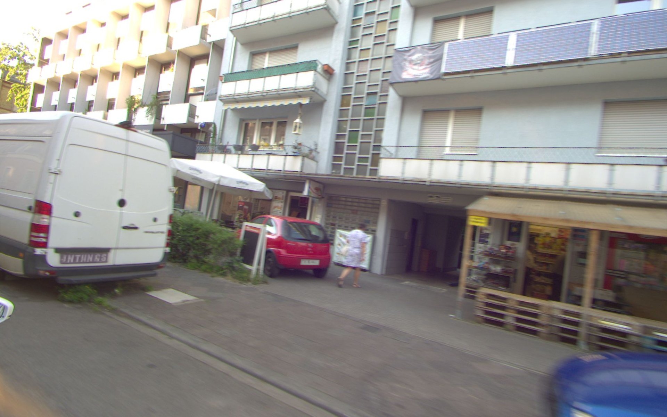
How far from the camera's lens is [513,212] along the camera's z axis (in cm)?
634

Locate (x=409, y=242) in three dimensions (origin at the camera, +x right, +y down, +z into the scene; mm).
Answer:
(2816, 910, 13042)

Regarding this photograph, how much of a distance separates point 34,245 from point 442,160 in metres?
8.33

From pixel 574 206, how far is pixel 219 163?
10021 millimetres

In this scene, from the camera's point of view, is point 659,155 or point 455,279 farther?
point 455,279

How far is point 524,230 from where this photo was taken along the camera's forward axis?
360 inches

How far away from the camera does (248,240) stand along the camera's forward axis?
7.56m

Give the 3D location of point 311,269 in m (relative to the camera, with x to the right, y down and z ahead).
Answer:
(-0.59, 1.21, 8.38)

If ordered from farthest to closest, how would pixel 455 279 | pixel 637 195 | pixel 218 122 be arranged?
pixel 218 122 > pixel 455 279 > pixel 637 195

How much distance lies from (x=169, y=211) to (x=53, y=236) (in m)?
1.67

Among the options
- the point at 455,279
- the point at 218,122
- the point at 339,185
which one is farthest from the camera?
the point at 218,122

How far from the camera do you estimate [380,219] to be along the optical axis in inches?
436

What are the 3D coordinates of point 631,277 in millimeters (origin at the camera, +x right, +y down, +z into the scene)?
(6913, 1344, 7996)

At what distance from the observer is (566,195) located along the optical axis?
769cm

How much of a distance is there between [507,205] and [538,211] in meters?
0.74

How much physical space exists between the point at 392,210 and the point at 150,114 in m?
23.0

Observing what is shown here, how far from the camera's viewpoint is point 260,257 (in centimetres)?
736

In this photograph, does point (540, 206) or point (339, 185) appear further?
point (339, 185)

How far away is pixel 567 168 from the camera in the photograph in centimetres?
761

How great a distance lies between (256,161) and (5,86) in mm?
57909

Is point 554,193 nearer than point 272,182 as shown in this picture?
Yes

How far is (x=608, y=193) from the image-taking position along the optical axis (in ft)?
23.6

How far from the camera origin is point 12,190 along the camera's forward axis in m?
4.79
